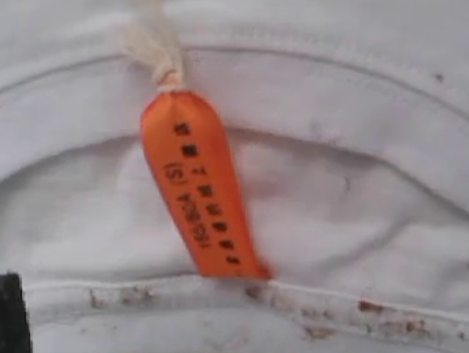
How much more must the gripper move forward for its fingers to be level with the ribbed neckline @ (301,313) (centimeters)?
Around 3.5cm forward.
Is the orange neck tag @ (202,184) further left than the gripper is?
yes
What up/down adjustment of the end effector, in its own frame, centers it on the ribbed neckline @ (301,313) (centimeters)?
It's 2.4cm down.
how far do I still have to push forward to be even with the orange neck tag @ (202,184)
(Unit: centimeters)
2.4cm forward.
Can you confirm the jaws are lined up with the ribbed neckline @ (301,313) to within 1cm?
no
